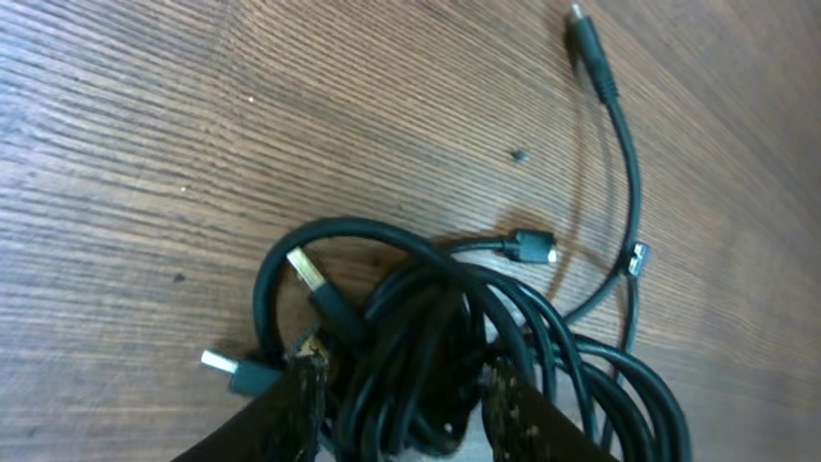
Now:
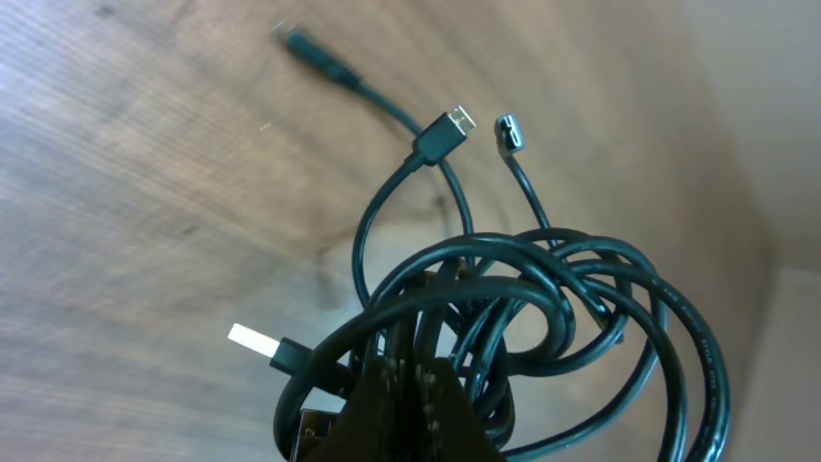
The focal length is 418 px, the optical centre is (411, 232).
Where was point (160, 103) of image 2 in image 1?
[76, 100]
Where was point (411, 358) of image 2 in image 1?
on the gripper
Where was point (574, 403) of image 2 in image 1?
[710, 364]
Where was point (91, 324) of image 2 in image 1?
[72, 441]
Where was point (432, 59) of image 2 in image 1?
out of view
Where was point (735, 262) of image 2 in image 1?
out of view
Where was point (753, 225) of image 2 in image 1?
out of view
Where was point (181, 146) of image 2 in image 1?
[130, 161]
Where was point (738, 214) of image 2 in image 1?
out of view
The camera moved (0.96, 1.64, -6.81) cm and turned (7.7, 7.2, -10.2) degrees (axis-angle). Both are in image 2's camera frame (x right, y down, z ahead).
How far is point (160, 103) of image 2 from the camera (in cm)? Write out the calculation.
Match in image 1: (76, 100)
Lens distortion: small
Corrected for the turn = (76, 100) rotated by (-7.7, -7.2, 10.2) degrees = (25, 83)
Parallax in x = 25 - 160 = -135 px
Pixels from centre = 25 - 411 = -386 px
Depth = (focal length * move right - pixels from centre * move ahead) / parallax = (418 * 0.96 - (-386) * (-6.81)) / (-135) = (401.28 - 2628.66) / (-135) = -2227.38 / (-135) = 16.5 cm
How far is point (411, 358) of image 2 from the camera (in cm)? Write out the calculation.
Match in image 1: it moves with the camera, so can't triangulate
Depth by eye ~ 10.3 cm
